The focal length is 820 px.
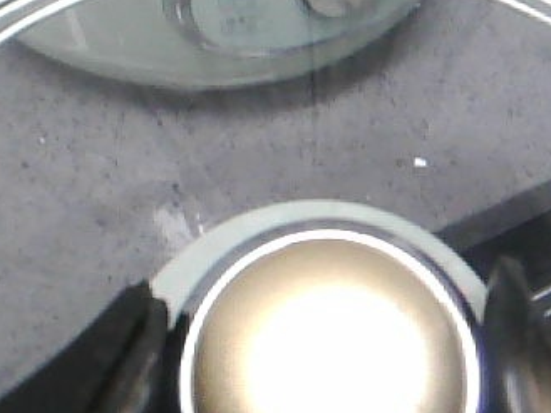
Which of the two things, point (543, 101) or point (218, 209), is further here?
point (543, 101)

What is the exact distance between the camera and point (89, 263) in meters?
0.324

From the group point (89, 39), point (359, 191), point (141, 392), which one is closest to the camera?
point (141, 392)

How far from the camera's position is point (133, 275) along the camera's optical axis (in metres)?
0.322

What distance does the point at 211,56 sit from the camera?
317 mm

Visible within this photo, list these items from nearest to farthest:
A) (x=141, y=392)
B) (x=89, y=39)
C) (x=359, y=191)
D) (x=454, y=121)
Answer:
(x=141, y=392) → (x=89, y=39) → (x=359, y=191) → (x=454, y=121)

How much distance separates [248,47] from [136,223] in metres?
0.083

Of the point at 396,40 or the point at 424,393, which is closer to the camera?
the point at 424,393

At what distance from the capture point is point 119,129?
1.171ft

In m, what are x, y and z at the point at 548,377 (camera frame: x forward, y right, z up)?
(0.095, 0.032, -0.020)

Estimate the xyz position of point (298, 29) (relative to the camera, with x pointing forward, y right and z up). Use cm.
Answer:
(30.8, 0.9, 6.7)

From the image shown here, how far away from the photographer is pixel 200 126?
35.9cm

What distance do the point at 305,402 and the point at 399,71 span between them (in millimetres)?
293

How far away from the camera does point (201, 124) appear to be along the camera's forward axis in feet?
1.180

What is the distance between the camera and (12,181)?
34.2cm

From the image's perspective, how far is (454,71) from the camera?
382mm

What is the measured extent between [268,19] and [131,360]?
8.66 inches

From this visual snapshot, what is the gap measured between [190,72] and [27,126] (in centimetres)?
7.8

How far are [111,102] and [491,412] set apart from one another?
0.939ft

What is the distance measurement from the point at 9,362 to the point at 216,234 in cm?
20.6

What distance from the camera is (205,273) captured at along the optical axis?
4.58 inches

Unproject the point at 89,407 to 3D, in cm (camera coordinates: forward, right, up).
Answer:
(8.7, -1.9, -2.0)

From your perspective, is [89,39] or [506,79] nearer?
[89,39]
